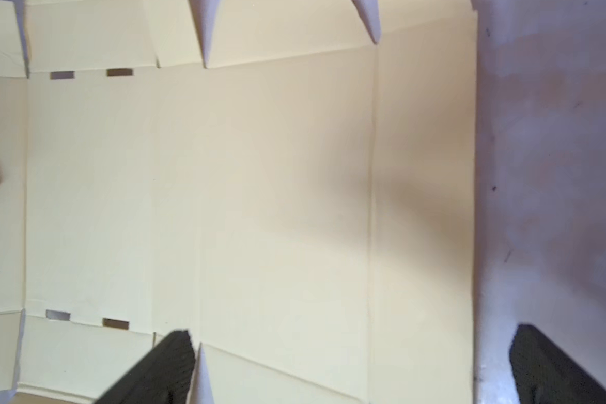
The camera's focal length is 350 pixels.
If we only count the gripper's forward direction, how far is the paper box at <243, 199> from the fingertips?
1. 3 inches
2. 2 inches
1
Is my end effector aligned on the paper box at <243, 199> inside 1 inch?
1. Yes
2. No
2
